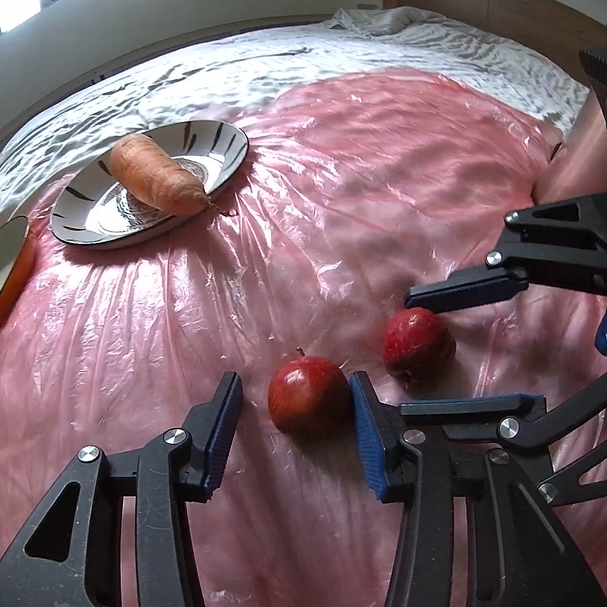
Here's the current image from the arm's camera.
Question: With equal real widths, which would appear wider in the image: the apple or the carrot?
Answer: the apple

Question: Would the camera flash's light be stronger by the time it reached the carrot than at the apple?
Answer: no

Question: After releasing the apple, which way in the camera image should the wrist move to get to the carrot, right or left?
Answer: left

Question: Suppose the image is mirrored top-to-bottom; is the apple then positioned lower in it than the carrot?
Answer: no

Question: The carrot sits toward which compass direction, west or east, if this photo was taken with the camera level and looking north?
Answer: west

